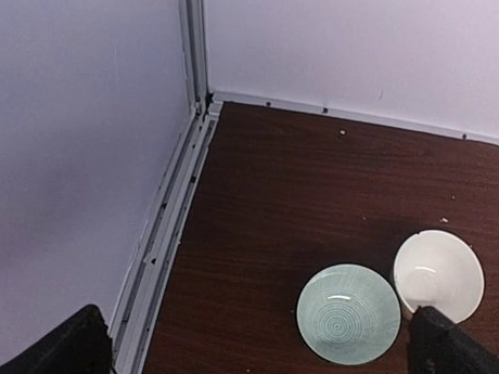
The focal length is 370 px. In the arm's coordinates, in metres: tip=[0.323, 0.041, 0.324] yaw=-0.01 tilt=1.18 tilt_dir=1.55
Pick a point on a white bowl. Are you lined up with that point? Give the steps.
White bowl: pixel (437, 270)
Where the gripper would land, going straight down: below the image
Error right in the image: about 0.228 m
Error up in the image: about 0.133 m
Image right, in the arm's axes = (cos(yaw), sin(yaw)) = (cos(-0.01), sin(-0.01)) = (1.000, -0.010)
Image up, in the arm's axes = (-sin(yaw), cos(yaw)) = (0.010, 1.000)
Move = error right * image right + error up * image up = 0.228 * (1.000, -0.010) + 0.133 * (0.010, 1.000) = (0.229, 0.131) m
Target = tip + move = (0.323, 0.041) + (0.229, 0.131) = (0.552, 0.172) m
Distance to move = sqrt(0.229^2 + 0.131^2) = 0.264 m
Lined up (within 0.02 m)? 0.264 >= 0.02, so no
